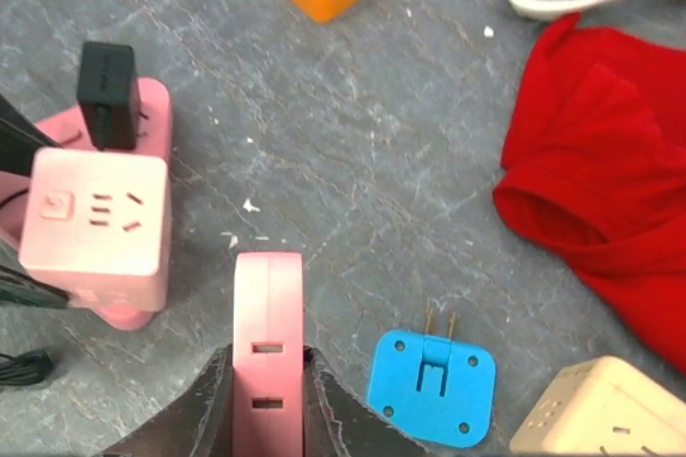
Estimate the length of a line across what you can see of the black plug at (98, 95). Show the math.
Real size ~ 3.0 cm
Edges: (77, 95), (138, 95)
Apparent size = 138 - 77 = 61 px
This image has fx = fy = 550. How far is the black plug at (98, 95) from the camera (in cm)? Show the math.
Distance = focal length * real size / apparent size = 550 * 3.0 / 61 = 27.0 cm
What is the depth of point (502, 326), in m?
0.312
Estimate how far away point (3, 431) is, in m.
0.308
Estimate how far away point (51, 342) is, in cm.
32.0
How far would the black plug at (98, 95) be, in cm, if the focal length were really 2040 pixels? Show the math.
Distance = focal length * real size / apparent size = 2040 * 3.0 / 61 = 100.3 cm
